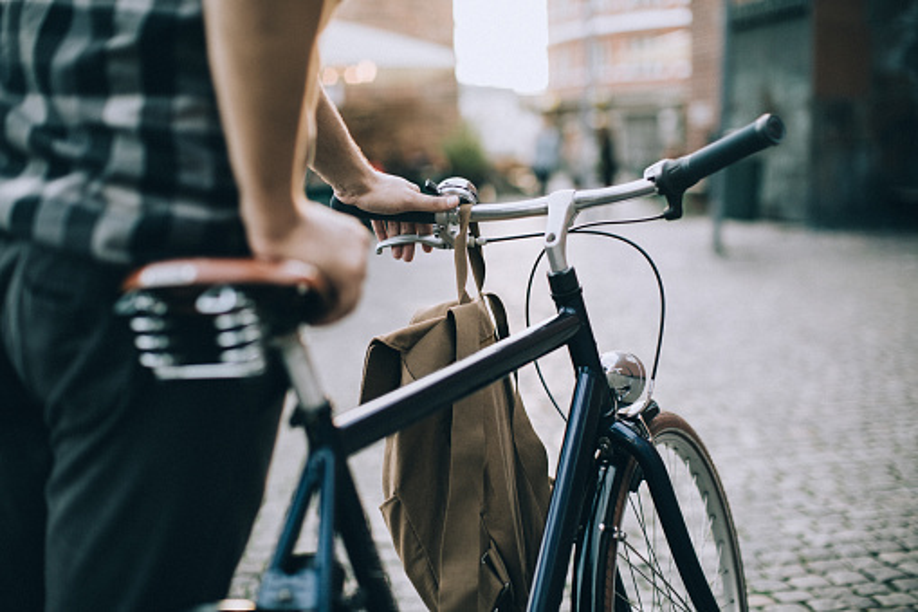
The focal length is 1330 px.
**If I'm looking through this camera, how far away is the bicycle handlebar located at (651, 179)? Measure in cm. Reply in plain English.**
Close to 119.3 centimeters.

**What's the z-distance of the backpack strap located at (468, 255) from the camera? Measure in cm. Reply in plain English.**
126.2 centimeters from the camera.

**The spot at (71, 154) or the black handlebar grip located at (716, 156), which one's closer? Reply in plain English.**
The spot at (71, 154) is in front.

